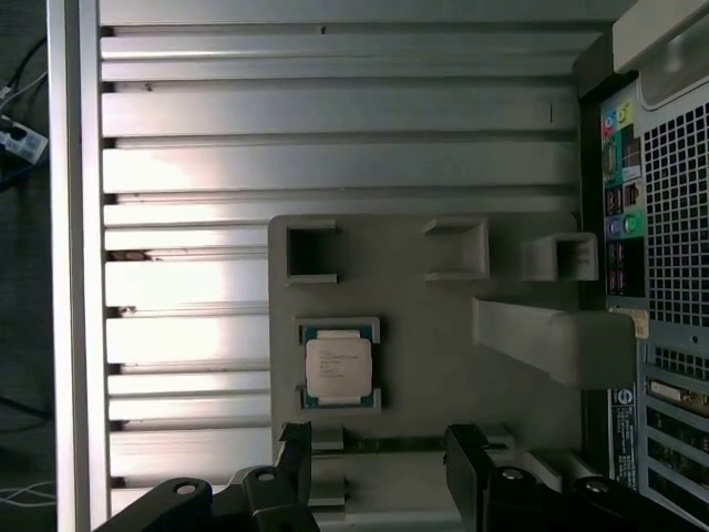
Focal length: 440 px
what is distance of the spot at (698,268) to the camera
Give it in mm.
219

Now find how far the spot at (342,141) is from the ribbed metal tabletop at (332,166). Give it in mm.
20

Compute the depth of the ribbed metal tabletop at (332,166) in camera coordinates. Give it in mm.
310

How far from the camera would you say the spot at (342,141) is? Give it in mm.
311

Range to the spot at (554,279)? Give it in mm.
269

